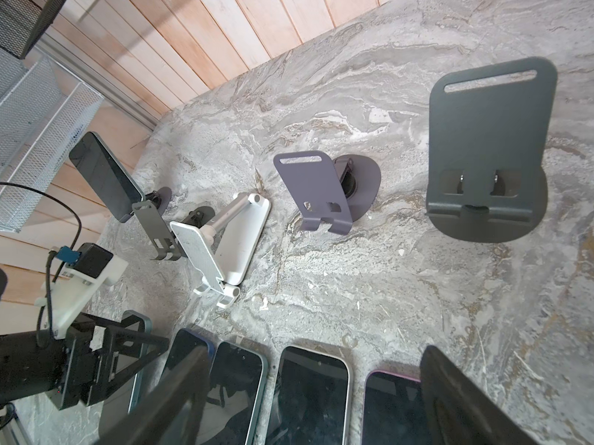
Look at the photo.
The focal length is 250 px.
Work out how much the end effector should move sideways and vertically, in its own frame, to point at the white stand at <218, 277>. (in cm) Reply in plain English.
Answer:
To center the white stand at <218, 277> on the tool axis, the gripper moves 10.6 cm to the left and 9.7 cm down.
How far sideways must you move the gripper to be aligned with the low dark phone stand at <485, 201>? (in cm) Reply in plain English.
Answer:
The side offset from the fingertips to the low dark phone stand at <485, 201> works out to 11.2 cm to the right.
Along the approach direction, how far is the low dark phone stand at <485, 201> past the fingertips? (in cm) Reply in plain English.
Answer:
Moving straight along its axis, the tool tip reaches the level of the low dark phone stand at <485, 201> after 8.4 cm.
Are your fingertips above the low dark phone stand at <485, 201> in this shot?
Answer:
No.
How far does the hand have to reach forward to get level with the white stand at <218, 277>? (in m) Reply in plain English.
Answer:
Ignoring sideways offset, the white stand at <218, 277> is ahead of the fingertips along the gripper's axis by 0.165 m.
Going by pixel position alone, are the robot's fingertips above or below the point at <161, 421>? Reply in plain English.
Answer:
In the photo, the robot's fingertips are above the point at <161, 421>.
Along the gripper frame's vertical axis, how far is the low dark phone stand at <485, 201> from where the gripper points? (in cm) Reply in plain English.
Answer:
The up/down offset of the low dark phone stand at <485, 201> from the tool axis, in the gripper's own frame, is 2.5 cm up.
